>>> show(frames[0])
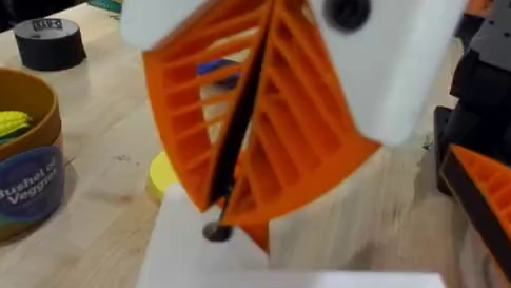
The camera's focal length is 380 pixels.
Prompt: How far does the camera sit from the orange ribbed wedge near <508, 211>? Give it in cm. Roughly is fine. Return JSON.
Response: {"estimate_cm": 18}

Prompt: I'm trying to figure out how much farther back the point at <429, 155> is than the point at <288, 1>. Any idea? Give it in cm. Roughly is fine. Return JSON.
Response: {"estimate_cm": 37}

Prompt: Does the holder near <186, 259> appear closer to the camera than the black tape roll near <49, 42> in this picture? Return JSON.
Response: {"estimate": true}

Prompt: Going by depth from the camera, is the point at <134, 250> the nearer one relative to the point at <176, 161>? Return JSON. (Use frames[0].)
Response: {"estimate": false}

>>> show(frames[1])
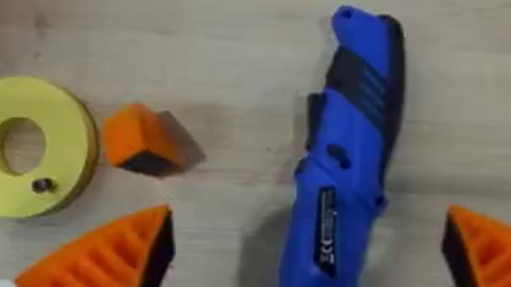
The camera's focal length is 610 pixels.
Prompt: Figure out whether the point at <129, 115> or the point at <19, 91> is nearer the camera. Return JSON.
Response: {"estimate": "point at <129, 115>"}

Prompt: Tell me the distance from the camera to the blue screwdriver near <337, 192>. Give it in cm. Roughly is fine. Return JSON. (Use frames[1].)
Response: {"estimate_cm": 34}

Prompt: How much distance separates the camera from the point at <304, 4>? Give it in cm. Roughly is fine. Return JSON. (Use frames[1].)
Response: {"estimate_cm": 40}

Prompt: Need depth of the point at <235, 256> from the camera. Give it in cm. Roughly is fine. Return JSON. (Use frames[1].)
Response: {"estimate_cm": 39}

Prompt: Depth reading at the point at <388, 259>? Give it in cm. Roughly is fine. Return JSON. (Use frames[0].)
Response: {"estimate_cm": 35}

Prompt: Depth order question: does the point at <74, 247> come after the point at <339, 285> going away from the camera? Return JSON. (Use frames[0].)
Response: {"estimate": true}

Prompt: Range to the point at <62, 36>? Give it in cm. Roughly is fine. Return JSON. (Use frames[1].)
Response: {"estimate_cm": 42}

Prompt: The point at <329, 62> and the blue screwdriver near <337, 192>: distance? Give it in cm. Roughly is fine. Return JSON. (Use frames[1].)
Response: {"estimate_cm": 9}

